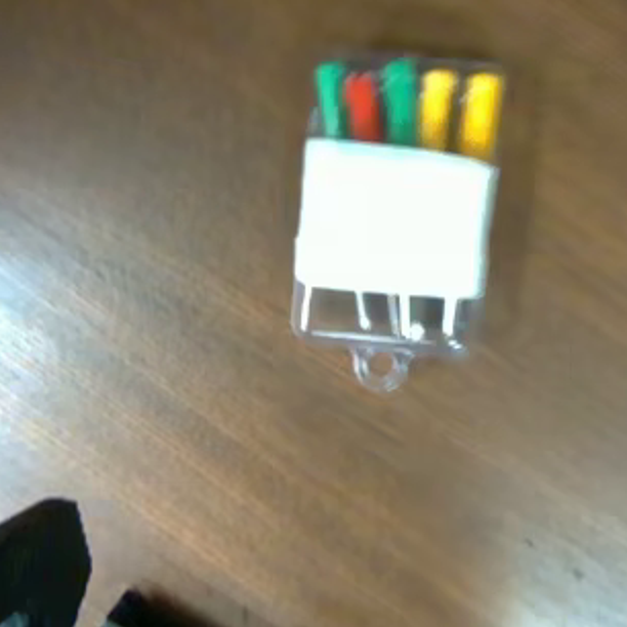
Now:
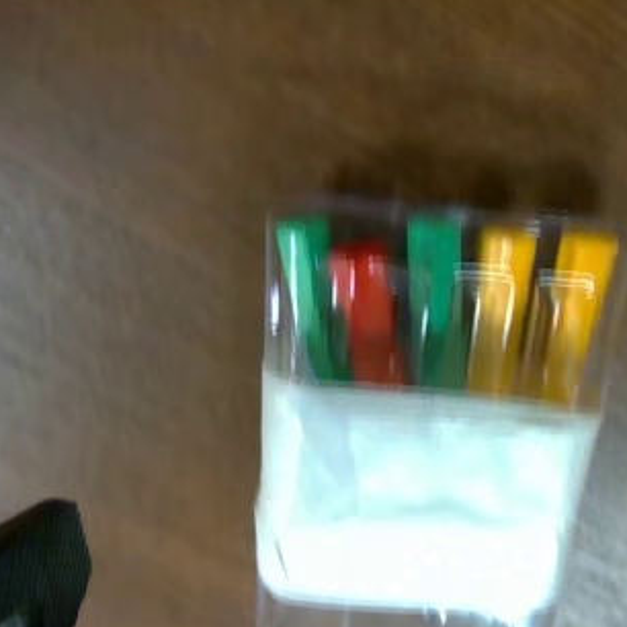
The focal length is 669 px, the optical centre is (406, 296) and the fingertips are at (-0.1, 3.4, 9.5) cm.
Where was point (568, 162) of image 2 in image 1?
[472, 47]
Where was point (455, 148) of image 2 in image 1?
[414, 37]
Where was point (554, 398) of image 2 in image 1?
[468, 154]
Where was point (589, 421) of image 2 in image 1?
[489, 166]
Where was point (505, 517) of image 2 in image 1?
[442, 221]
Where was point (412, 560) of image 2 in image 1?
[388, 250]
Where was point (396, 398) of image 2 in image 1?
[378, 148]
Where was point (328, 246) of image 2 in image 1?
[343, 76]
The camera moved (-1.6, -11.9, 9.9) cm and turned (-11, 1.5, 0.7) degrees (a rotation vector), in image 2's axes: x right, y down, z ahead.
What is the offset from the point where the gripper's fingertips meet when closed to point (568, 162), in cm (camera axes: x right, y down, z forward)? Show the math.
Match in image 1: (472, 47)
Lens distortion: small
With the camera's turn undone = (472, 47) rotated by (11, -1.5, -0.7) degrees = (456, -113)
Disparity in y = -113 - 162 = -275 px
Pixels from centre = -113 - 296 = -409 px
Depth = (focal length · move down - pixels from centre · move ahead) / disparity = (669 · (-11.9) - (-409) · 9.9) / (-275) = (-7961.1 - (-4049.1)) / (-275) = -3912 / (-275) = 14.2 cm
Right of the camera = (x - centre x) · depth / focal length = (568 - 406) · 14.2 / 669 = 3.4 cm
Down from the camera = (y - centre y) · depth / focal length = (162 - 296) · 14.2 / 669 = -2.8 cm
Offset = (right, down, depth) - fingertips = (3.4, -2.8, 14.2) - (-0.1, 3.4, 9.5) = (3.5, -6.2, 4.7) cm
Between the fingers? no
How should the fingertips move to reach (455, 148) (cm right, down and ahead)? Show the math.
Match in image 1: (414, 37)
Lens distortion: small
With the camera's turn undone = (414, 37) rotated by (11, -1.5, -0.7) degrees = (392, -125)
Disparity in y = -125 - 148 = -273 px
Pixels from centre = -125 - 296 = -421 px
Depth = (focal length · move down - pixels from centre · move ahead) / disparity = (669 · (-11.9) - (-421) · 9.9) / (-273) = (-7961.1 - (-4167.9)) / (-273) = -3793.2 / (-273) = 13.9 cm
Right of the camera = (x - centre x) · depth / focal length = (455 - 406) · 13.9 / 669 = 1.0 cm
Down from the camera = (y - centre y) · depth / focal length = (148 - 296) · 13.9 / 669 = -3.1 cm
Offset = (right, down, depth) - fingertips = (1.0, -3.1, 13.9) - (-0.1, 3.4, 9.5) = (1.1, -6.5, 4.4) cm
Between the fingers? no
